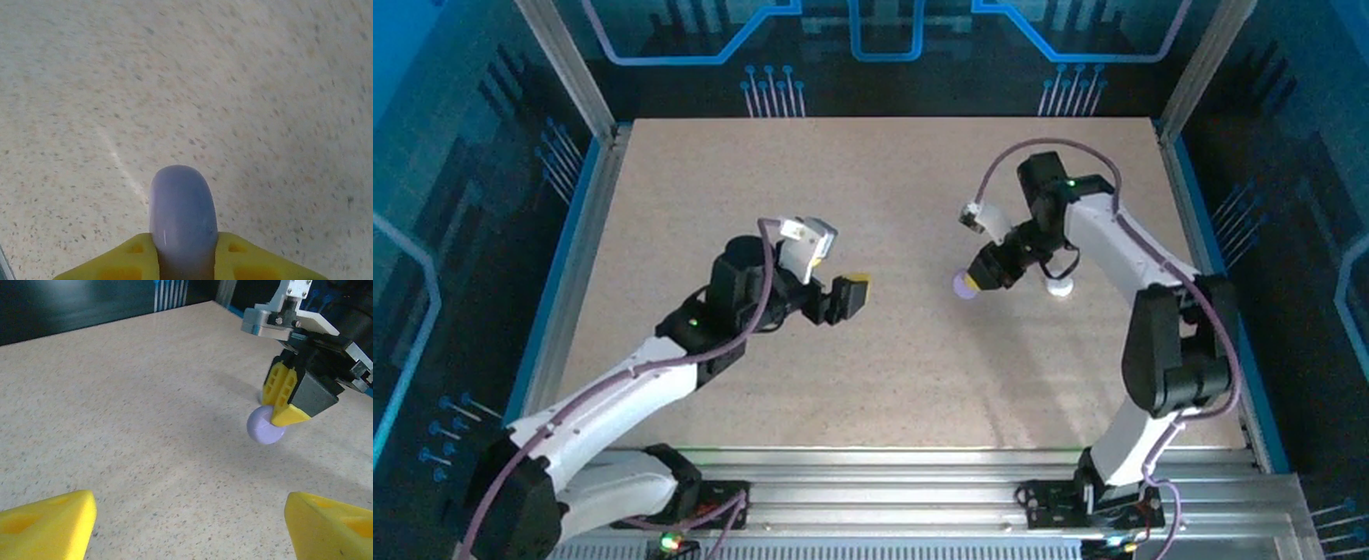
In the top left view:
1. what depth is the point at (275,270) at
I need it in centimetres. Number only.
6.7
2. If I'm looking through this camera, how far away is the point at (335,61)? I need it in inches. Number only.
7.1
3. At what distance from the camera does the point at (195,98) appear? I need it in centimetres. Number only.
21.4
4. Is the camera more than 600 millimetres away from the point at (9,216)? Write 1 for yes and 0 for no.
0
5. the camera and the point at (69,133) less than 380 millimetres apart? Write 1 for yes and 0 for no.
1
